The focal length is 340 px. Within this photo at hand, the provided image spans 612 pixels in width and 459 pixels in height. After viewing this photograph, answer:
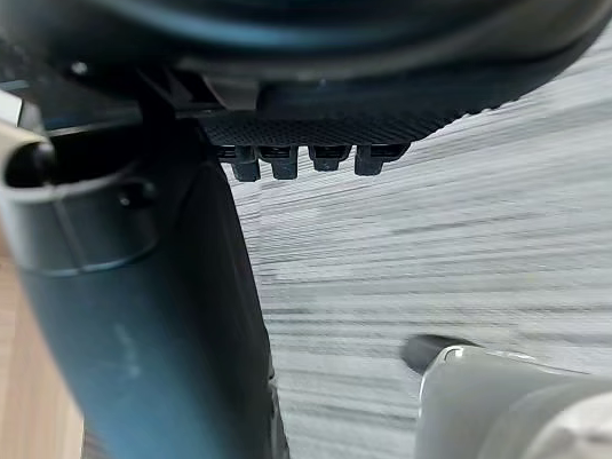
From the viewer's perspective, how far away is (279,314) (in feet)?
2.182

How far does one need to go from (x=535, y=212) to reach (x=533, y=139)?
0.111 metres

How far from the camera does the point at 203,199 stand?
0.060m

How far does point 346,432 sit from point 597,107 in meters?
0.611

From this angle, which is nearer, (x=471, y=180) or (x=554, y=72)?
(x=554, y=72)

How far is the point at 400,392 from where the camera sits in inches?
20.36

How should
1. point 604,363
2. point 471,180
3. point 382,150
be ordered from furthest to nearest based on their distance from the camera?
1. point 471,180
2. point 604,363
3. point 382,150

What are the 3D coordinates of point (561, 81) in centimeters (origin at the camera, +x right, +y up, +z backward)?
(37.2, 21.5, -50.3)

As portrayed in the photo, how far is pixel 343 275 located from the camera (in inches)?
24.09

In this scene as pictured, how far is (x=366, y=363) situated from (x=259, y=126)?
553 millimetres

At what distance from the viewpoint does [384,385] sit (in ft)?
1.743

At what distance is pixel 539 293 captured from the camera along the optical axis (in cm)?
45.8

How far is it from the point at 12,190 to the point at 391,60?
0.055 metres

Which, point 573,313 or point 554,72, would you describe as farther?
point 573,313

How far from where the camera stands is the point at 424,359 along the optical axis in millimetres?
510

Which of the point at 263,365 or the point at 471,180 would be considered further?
the point at 471,180

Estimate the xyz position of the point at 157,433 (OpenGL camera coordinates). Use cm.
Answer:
(-2.9, -3.9, -6.4)

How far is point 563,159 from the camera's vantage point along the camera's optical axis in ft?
1.574

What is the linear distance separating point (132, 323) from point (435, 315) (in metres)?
0.529

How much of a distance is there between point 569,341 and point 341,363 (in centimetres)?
32.9

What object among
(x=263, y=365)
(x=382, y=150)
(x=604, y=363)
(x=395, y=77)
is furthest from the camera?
(x=604, y=363)

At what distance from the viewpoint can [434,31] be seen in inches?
1.80

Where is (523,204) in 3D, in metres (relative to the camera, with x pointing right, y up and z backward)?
(0.315, 0.036, -0.493)
